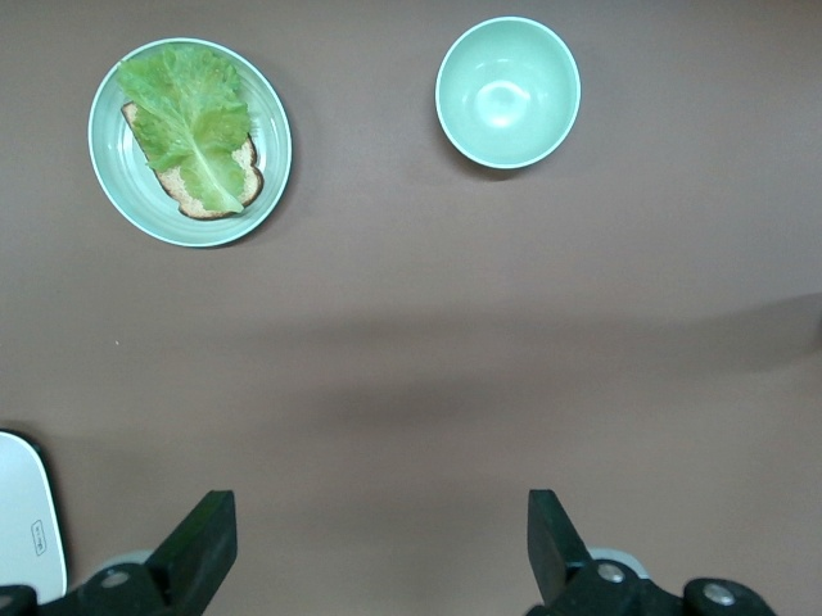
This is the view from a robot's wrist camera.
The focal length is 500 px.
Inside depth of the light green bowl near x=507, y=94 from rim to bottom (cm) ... 4.4
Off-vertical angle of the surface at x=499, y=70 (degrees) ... 64
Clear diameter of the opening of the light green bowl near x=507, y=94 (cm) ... 12.5
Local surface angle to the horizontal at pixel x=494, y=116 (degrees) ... 1
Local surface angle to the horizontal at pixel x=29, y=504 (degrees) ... 74
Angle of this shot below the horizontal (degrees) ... 81
